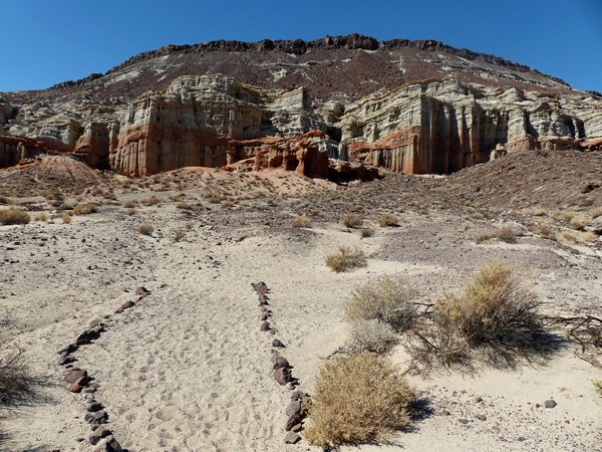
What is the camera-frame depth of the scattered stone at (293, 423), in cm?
440.2
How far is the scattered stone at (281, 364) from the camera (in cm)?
584.2
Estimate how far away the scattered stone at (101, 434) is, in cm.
413.1
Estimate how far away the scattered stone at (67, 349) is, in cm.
612.1
